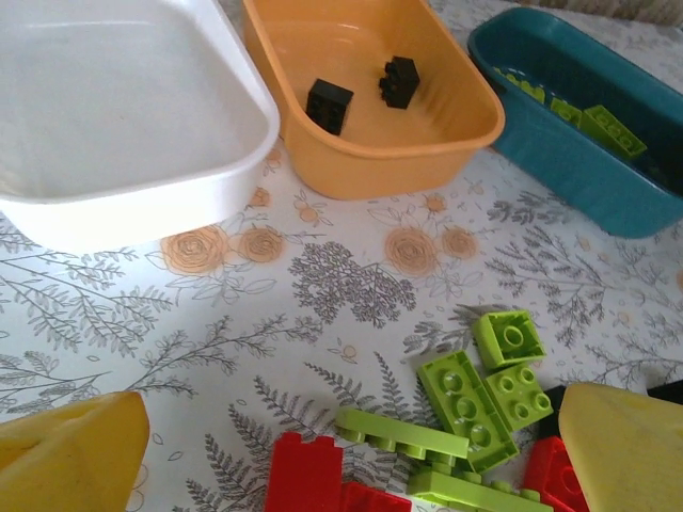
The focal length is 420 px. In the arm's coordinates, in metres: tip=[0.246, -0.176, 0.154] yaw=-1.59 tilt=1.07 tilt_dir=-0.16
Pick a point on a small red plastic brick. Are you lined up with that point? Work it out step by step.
Small red plastic brick: at (304, 482)
Where the gripper would land if lowered vertically: (288, 471)
Gap right in the picture ≈ 0.007 m
Gap up in the picture ≈ -0.005 m
Picture right, in the arm's axes = (cos(yaw), sin(yaw)) = (cos(-1.59), sin(-1.59)) = (-0.019, -1.000)
Picture up, in the arm's axes = (-sin(yaw), cos(yaw)) = (1.000, -0.019)
Move = gap right · picture right + gap up · picture up = 0.007 · (-0.019, -1.000) + (-0.005) · (1.000, -0.019) = (-0.005, -0.007) m
Goal = tip + move = (0.246, -0.176) + (-0.005, -0.007) = (0.241, -0.183) m
Distance to move = √((-0.005)² + (-0.007)²) = 0.009 m
Lined up (within 0.02 m)? 0.009 < 0.02, so yes
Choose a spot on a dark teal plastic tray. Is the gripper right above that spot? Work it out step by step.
Dark teal plastic tray: at (632, 202)
Where the gripper would land if lowered vertically: (288, 471)
Gap right in the picture ≈ 0.251 m
Gap up in the picture ≈ 0.191 m
Picture right, in the arm's axes = (cos(yaw), sin(yaw)) = (cos(-1.59), sin(-1.59)) = (-0.019, -1.000)
Picture up, in the arm's axes = (-sin(yaw), cos(yaw)) = (1.000, -0.019)
Move = gap right · picture right + gap up · picture up = 0.251 · (-0.019, -1.000) + 0.191 · (1.000, -0.019) = (0.186, -0.255) m
Goal = tip + move = (0.246, -0.176) + (0.186, -0.255) = (0.432, -0.431) m
Distance to move = √(0.186² + (-0.255)²) = 0.316 m
Lined up (within 0.02 m)? 0.316 ≥ 0.02, so no
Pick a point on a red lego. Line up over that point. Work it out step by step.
Red lego: at (551, 475)
Where the gripper would land if lowered vertically: (288, 471)
Gap right in the picture ≈ 0.140 m
Gap up in the picture ≈ 0.002 m
Picture right, in the arm's axes = (cos(yaw), sin(yaw)) = (cos(-1.59), sin(-1.59)) = (-0.019, -1.000)
Picture up, in the arm's axes = (-sin(yaw), cos(yaw)) = (1.000, -0.019)
Move = gap right · picture right + gap up · picture up = 0.140 · (-0.019, -1.000) + 0.002 · (1.000, -0.019) = (-0.001, -0.140) m
Goal = tip + move = (0.246, -0.176) + (-0.001, -0.140) = (0.245, -0.316) m
Distance to move = √((-0.001)² + (-0.140)²) = 0.140 m
Lined up before moving (within 0.02 m)? 0.140 ≥ 0.02, so no
